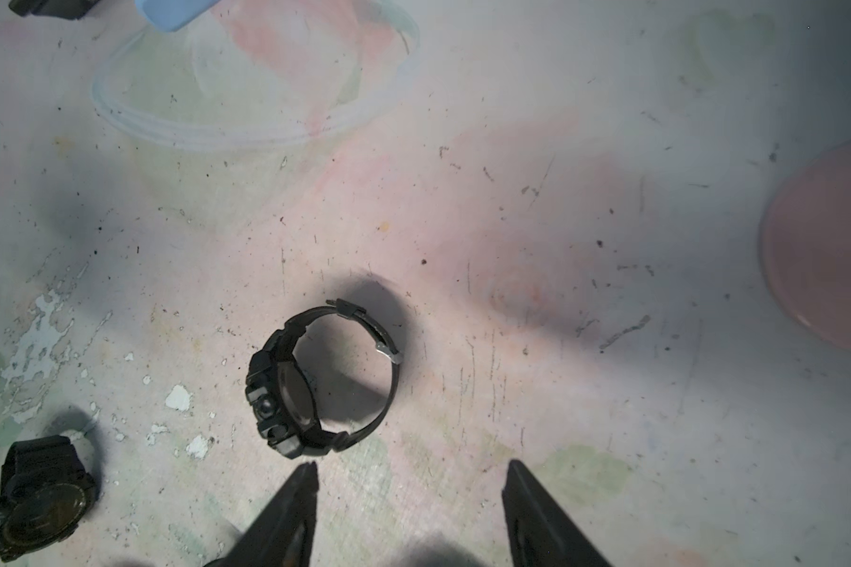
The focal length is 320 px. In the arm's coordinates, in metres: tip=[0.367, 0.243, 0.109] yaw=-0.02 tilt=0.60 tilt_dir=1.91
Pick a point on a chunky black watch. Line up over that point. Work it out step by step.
Chunky black watch: pixel (279, 392)
Spot straight below the gripper: (441, 403)
Error right in the image: about -0.077 m
Error up in the image: about 0.009 m
Image right, in the arm's axes = (cos(yaw), sin(yaw)) = (cos(-0.02), sin(-0.02)) = (1.000, -0.020)
Image up, in the arm's axes = (-sin(yaw), cos(yaw)) = (0.020, 1.000)
Move = error right * image right + error up * image up = -0.077 * (1.000, -0.020) + 0.009 * (0.020, 1.000) = (-0.077, 0.011) m
New position = tip + move = (0.367, 0.243) + (-0.077, 0.011) = (0.290, 0.254) m
Length of the move = sqrt((-0.077)^2 + 0.011^2) = 0.078 m
Lined up before moving (within 0.02 m)? 0.078 >= 0.02, so no
